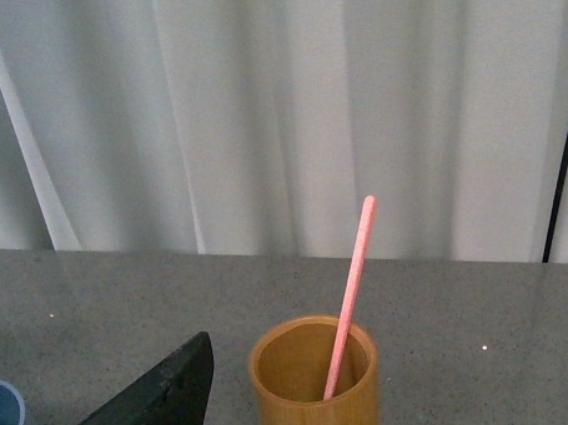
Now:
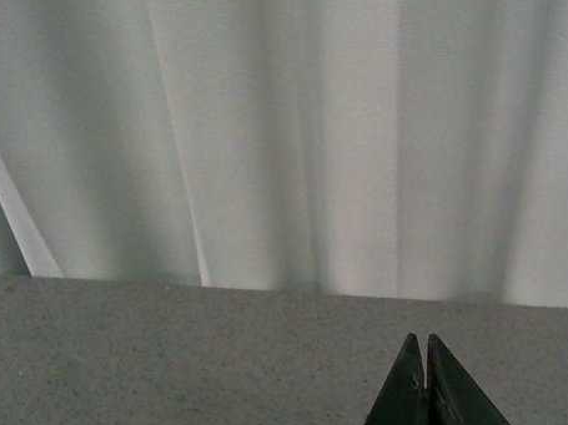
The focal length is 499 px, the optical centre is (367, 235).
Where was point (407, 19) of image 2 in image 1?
[351, 24]
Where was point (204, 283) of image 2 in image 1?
[200, 251]
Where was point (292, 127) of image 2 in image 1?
[270, 115]
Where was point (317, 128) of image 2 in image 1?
[289, 114]
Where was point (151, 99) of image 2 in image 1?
[157, 95]
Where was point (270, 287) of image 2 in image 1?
[255, 252]
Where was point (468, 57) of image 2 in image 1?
[402, 53]
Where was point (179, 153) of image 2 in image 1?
[179, 137]
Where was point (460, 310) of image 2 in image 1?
[412, 265]
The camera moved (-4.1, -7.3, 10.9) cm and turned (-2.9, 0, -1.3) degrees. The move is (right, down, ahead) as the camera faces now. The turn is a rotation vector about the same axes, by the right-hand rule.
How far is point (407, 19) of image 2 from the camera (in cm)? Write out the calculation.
In image 1: (351, 24)
Lens distortion: small
Corrected for the turn = (351, 24) rotated by (2.9, 0, 1.3) degrees = (356, -7)
Disparity in x = 356 - 407 = -51 px
Pixels from centre = 356 - 367 = -11 px
Depth = (focal length × move right - pixels from centre × move ahead) / disparity = (499 × (-4.1) - (-11) × 10.9) / (-51) = (-2045.9 - (-119.9)) / (-51) = -1926 / (-51) = 37.8 cm
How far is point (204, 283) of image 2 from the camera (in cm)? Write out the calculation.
In image 1: (200, 251)
Lens distortion: small
Corrected for the turn = (200, 251) rotated by (2.9, 0, 1.3) degrees = (200, 222)
Disparity in y = 222 - 283 = -61 px
Pixels from centre = 222 - 235 = -13 px
Depth = (focal length × move down - pixels from centre × move ahead) / disparity = (499 × (-7.3) - (-13) × 10.9) / (-61) = (-3642.7 - (-141.7)) / (-61) = -3501 / (-61) = 57.4 cm
